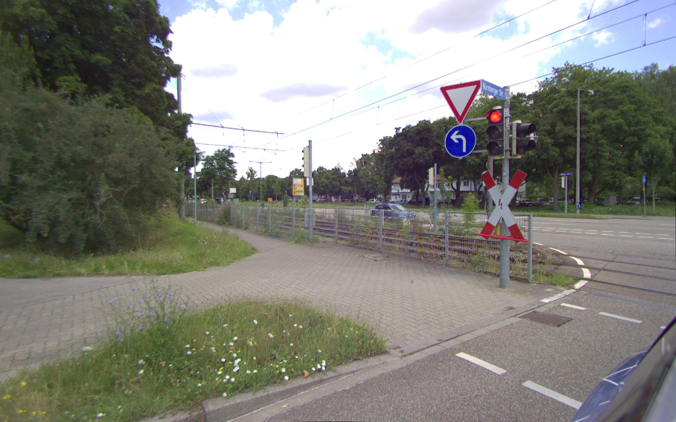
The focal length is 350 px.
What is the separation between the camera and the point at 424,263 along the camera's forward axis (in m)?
8.45

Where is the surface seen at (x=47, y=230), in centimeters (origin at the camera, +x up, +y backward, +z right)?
(-48, -741, -606)

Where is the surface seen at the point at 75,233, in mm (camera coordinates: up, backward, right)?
(-568, -7698, -5682)

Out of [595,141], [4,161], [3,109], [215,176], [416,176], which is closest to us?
[4,161]

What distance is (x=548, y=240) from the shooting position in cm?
1344

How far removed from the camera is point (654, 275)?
7.36 meters

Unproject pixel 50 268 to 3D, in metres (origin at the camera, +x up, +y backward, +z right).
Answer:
(-1.19, -6.99, -5.65)

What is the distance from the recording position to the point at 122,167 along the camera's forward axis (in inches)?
329

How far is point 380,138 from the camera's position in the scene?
77592mm

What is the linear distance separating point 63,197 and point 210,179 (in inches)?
2817

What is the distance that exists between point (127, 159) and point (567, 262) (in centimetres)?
1107

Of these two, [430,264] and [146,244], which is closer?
[430,264]

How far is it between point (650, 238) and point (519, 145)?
30.0m

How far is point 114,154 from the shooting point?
26.7 feet

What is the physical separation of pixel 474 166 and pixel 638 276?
131 ft

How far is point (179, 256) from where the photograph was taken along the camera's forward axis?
27.3 ft

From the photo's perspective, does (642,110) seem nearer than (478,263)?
No

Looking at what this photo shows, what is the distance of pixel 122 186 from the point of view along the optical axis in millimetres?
9335

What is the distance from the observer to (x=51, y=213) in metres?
7.03

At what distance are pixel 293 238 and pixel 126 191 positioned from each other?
6123 mm

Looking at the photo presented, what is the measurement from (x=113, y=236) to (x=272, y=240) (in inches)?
226

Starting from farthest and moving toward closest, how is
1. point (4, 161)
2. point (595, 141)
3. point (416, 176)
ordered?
point (416, 176), point (595, 141), point (4, 161)

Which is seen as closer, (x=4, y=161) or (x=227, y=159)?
(x=4, y=161)
